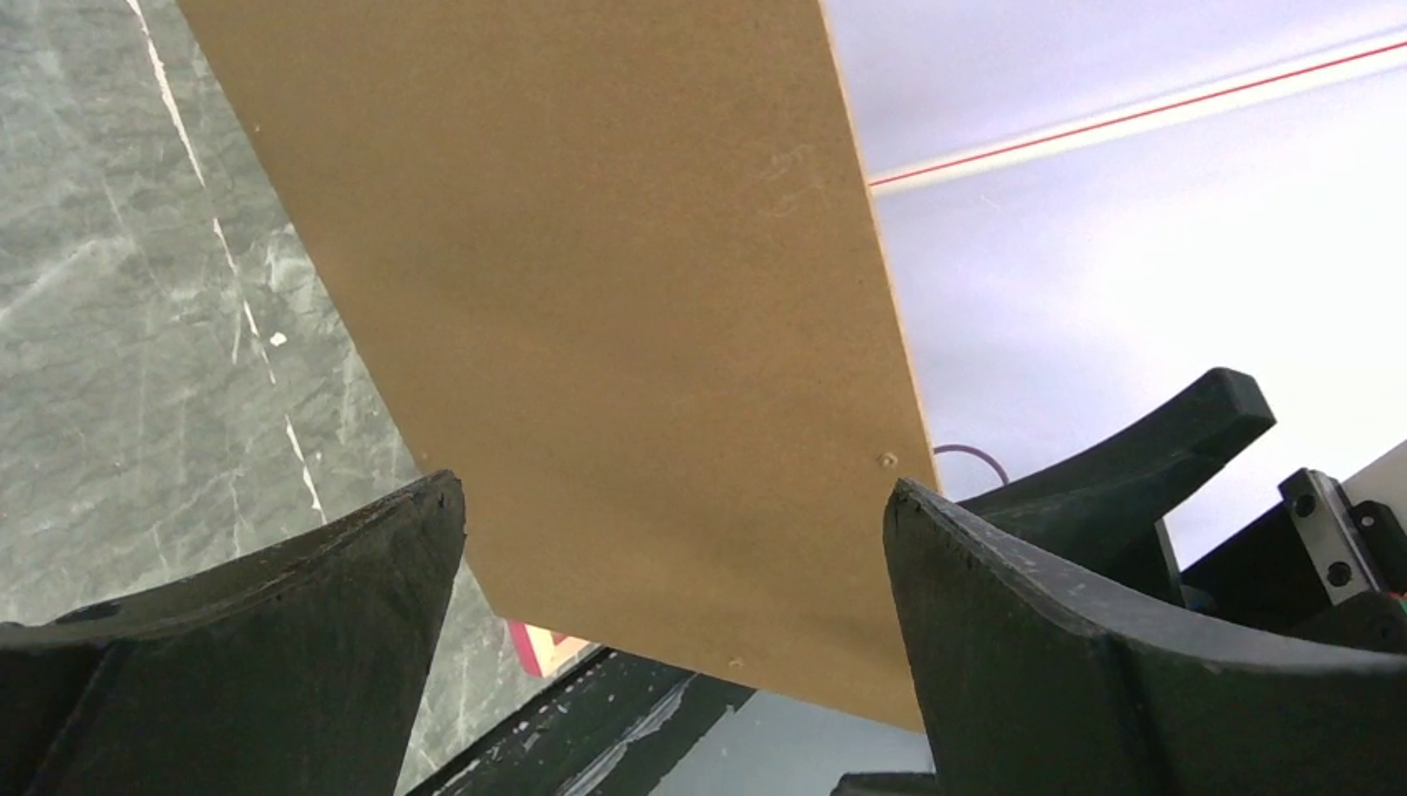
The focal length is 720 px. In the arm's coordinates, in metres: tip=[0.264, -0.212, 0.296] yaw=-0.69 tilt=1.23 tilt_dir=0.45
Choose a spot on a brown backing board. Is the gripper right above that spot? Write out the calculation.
Brown backing board: at (564, 169)
Where the gripper would land: (220, 488)
Offset right in the image ≈ 0.033 m
Offset up in the image ≈ 0.106 m
Image right, in the arm's axes = (cos(yaw), sin(yaw)) = (cos(-0.69), sin(-0.69)) = (0.771, -0.637)
Image up, in the arm's axes = (-sin(yaw), cos(yaw)) = (0.637, 0.771)
Move = offset right × image right + offset up × image up = 0.033 × (0.771, -0.637) + 0.106 × (0.637, 0.771) = (0.093, 0.061) m
Target = tip + move = (0.264, -0.212) + (0.093, 0.061) = (0.357, -0.151) m
Length of the move = √(0.093² + 0.061²) = 0.111 m
Lined up (within 0.02 m)? 0.111 ≥ 0.02, so no
